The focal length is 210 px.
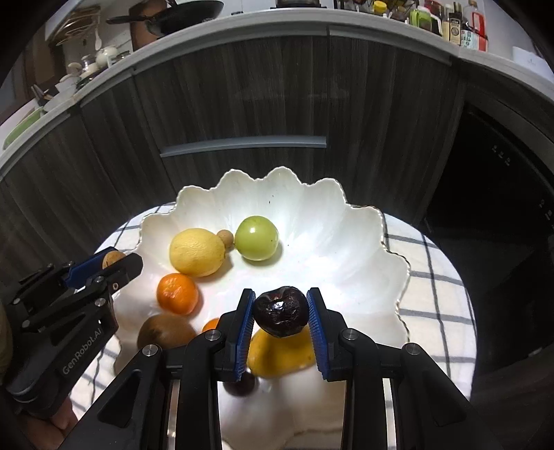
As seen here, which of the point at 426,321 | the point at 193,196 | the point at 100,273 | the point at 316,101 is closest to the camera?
the point at 100,273

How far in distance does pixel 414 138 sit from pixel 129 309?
0.757 meters

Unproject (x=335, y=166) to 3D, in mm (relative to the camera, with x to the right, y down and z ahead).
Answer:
(176, -228, 641)

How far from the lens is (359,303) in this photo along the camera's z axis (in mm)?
187

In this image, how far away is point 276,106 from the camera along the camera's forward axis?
0.512 metres

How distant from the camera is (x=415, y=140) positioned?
50.8 cm

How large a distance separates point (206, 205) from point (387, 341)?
24.4cm

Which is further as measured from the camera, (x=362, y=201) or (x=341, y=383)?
(x=362, y=201)

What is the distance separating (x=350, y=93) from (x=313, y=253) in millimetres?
476

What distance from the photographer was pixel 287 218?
26.3 centimetres

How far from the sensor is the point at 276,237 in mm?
226

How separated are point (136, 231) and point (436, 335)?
45.6 centimetres

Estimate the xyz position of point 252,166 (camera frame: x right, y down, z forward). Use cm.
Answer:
(-9.0, -23.6, 67.7)

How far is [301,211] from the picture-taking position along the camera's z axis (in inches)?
10.01

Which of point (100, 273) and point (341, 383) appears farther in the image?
point (341, 383)

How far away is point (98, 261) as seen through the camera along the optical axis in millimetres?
124

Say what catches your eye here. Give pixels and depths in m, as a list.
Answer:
- yellow fruit (280, 356): 0.149 m

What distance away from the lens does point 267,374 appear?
150 mm
